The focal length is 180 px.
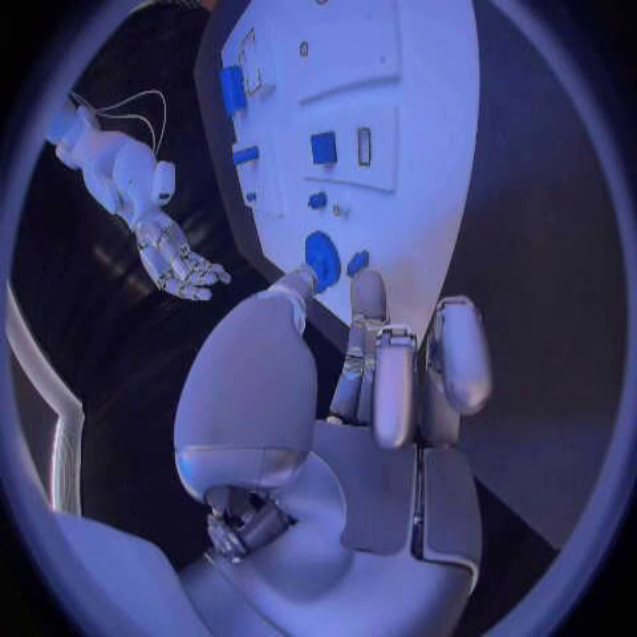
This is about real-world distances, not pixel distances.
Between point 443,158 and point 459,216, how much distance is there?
0.111ft

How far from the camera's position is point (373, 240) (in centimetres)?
16.7

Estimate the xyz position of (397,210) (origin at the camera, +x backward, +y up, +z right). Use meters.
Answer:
(-0.130, 0.071, 0.062)

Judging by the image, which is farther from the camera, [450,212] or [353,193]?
[353,193]

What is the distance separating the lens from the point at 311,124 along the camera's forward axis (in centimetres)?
14.0

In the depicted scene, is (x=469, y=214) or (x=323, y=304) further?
(x=323, y=304)

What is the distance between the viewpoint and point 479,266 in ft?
0.33

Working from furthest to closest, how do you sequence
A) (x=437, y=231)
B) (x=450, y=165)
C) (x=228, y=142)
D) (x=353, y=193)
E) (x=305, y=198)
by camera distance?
(x=228, y=142)
(x=305, y=198)
(x=353, y=193)
(x=437, y=231)
(x=450, y=165)

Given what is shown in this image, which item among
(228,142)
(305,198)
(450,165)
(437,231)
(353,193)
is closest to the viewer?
(450,165)

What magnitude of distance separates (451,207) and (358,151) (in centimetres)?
8.1

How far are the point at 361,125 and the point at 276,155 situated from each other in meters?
0.14

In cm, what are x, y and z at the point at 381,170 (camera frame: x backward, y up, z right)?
(-11.7, 9.2, 4.6)

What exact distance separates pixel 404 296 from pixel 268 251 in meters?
0.32

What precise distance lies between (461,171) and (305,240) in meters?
0.19

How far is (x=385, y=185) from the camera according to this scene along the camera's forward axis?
0.12m

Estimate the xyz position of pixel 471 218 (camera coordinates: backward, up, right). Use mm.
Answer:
(-90, 55, 101)

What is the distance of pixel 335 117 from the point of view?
0.393 ft

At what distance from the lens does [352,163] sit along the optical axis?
0.433 feet

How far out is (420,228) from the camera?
0.12 metres

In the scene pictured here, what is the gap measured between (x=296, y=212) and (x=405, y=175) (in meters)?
0.17

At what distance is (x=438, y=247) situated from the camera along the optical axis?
0.391 ft

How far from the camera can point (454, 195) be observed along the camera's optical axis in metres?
0.09

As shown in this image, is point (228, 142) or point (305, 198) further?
point (228, 142)
